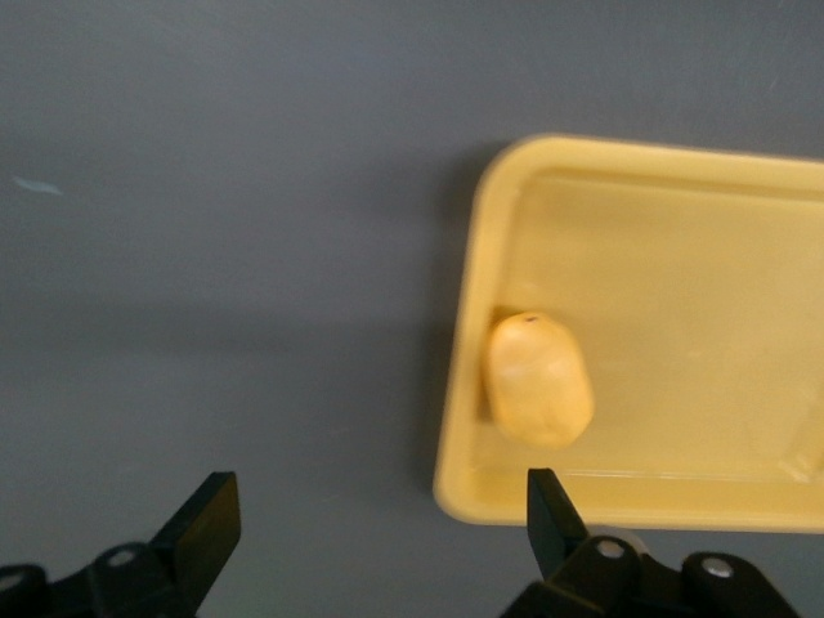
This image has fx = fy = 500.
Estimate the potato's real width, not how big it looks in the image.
5.9 centimeters

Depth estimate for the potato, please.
27.7 centimeters

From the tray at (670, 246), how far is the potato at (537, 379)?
11.5 centimeters

